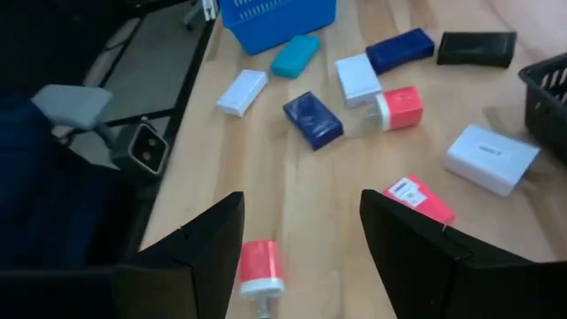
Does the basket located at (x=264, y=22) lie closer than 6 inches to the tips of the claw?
no
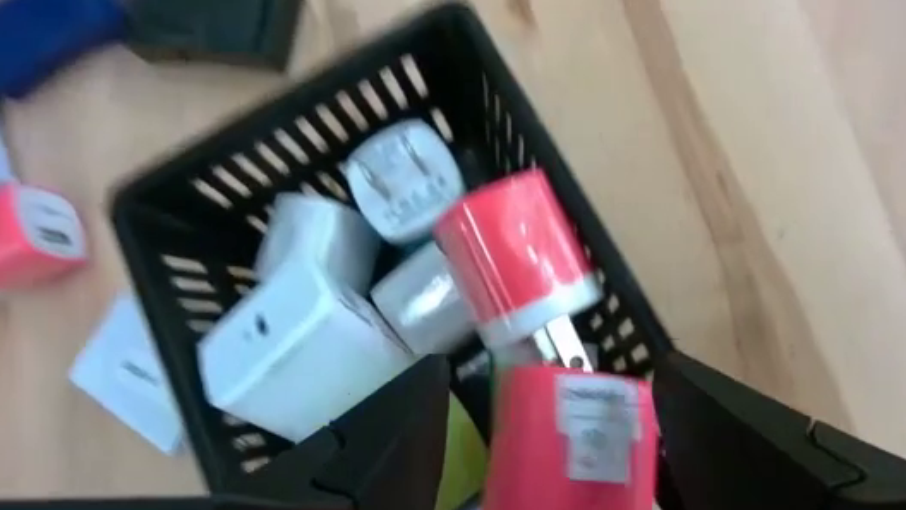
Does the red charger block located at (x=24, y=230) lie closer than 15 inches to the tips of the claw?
yes
